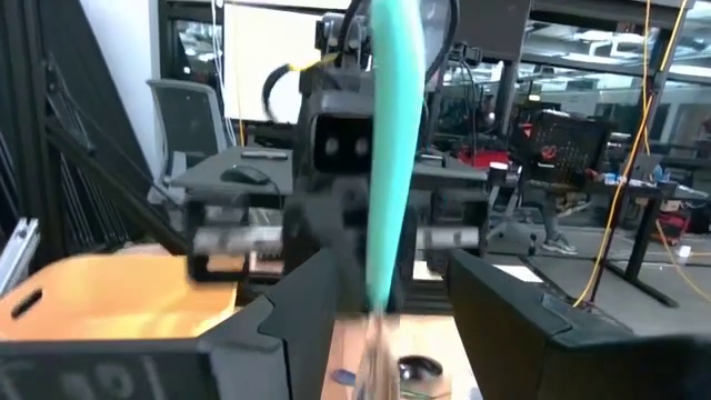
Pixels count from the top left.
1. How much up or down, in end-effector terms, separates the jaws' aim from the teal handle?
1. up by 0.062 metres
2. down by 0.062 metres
1
